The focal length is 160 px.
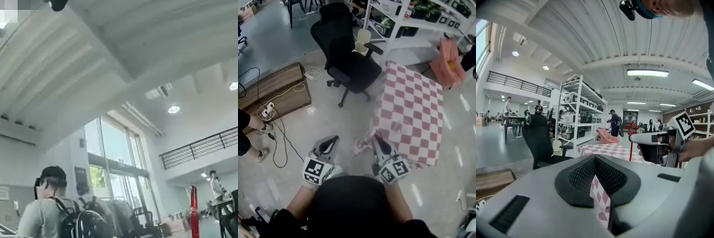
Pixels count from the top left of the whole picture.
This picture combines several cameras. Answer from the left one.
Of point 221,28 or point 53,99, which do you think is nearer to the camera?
point 221,28

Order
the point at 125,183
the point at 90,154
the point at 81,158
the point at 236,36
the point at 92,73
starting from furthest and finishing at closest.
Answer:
the point at 125,183
the point at 90,154
the point at 81,158
the point at 92,73
the point at 236,36

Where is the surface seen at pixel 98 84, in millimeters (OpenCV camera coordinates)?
(-285, -454, 2461)

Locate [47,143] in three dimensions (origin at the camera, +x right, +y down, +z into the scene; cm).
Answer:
(-118.1, 34.0, 292.2)

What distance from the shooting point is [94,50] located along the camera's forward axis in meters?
1.837

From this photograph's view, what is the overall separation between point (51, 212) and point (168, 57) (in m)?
2.175

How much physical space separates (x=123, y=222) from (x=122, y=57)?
3.102m

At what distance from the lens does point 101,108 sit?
8.111 ft

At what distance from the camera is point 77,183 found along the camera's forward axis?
10.943ft

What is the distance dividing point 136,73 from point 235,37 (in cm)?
125.6

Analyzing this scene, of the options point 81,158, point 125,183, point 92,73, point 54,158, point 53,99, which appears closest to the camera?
point 92,73

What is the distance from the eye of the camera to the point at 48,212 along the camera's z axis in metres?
1.737

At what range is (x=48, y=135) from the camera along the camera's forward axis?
9.658ft

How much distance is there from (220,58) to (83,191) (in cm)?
327.5

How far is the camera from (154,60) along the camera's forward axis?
2.088 meters

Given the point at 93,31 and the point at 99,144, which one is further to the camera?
the point at 99,144

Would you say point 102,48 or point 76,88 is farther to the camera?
point 76,88

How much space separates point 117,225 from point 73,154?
5.717 ft

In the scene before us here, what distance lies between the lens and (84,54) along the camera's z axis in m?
2.075

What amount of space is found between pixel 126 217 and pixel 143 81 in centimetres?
290.3

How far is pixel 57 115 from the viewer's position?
9.312 feet

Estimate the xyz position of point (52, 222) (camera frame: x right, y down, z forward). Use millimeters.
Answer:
(-805, 1009, 1673)

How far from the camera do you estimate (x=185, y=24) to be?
1.782 meters
